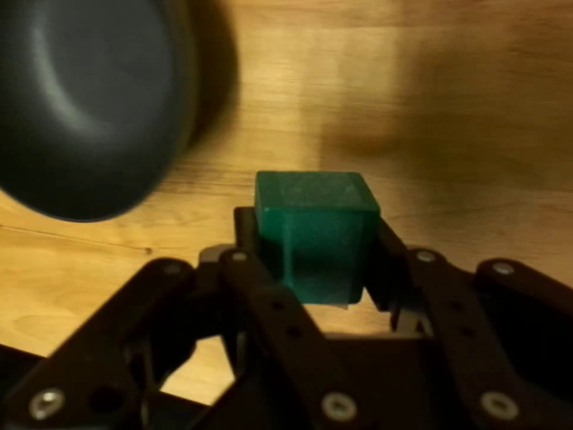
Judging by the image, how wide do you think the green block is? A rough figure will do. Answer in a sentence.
That'd be about 4 cm.

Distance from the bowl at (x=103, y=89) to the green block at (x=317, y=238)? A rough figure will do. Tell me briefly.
About 22 cm.

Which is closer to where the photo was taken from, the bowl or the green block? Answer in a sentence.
The green block is nearer the lens.

